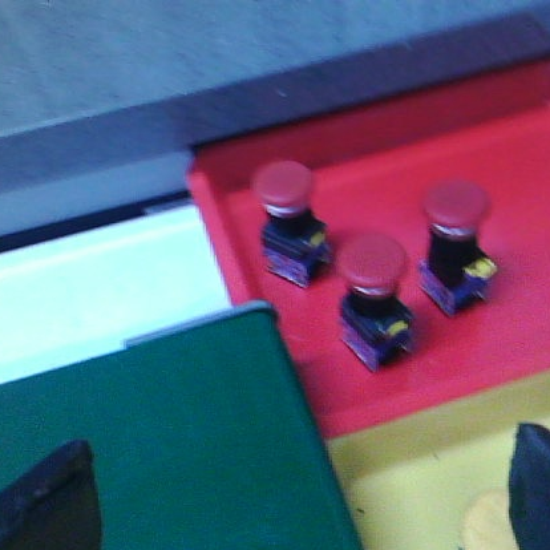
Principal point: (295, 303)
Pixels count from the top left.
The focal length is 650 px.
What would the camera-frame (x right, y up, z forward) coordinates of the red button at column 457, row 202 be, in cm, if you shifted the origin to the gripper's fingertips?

(8.8, 8.9, 25.1)

